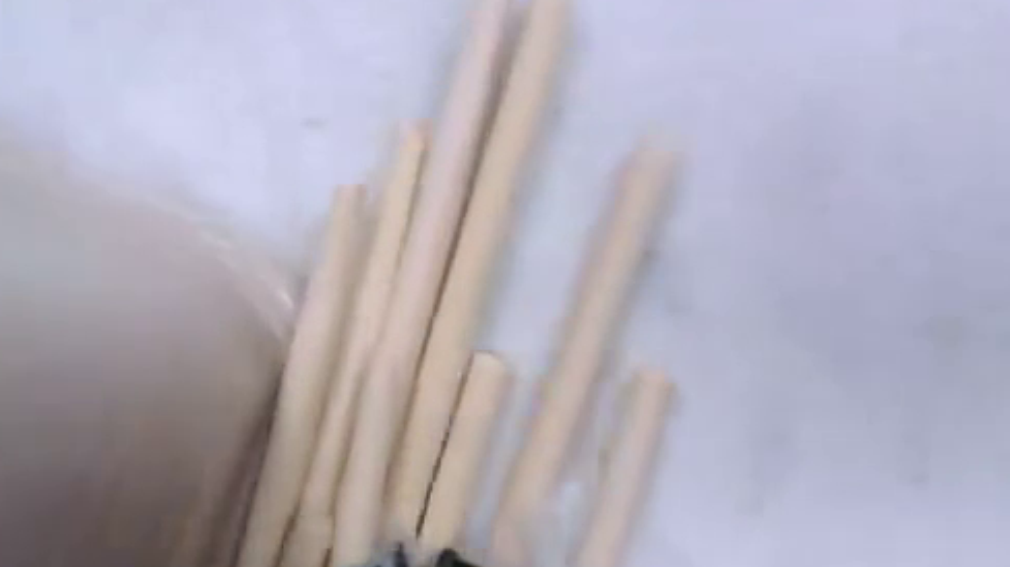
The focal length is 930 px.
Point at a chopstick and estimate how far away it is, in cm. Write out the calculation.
Pixel: (470, 427)
Edges: (436, 551), (496, 355)
Size in pixels = √((496 - 436)² + (551 - 355)²) = 205 px
Actual size ≈ 2.9 cm
Distance from the camera = focal length × actual size / size in pixels = 930 × 2.9 / 205 = 13.2 cm
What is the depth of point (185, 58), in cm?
12.7
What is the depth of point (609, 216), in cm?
12.2
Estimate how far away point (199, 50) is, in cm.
12.7
